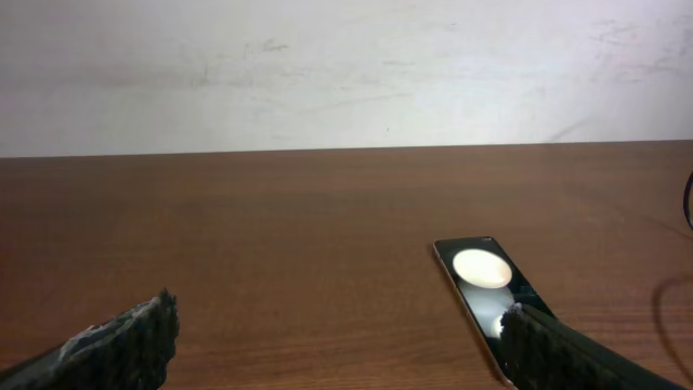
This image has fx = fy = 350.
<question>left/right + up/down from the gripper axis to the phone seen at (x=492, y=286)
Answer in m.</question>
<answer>0.135 meters right, 0.146 meters down</answer>
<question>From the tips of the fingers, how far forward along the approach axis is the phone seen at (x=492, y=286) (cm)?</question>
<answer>roughly 18.5 centimeters</answer>
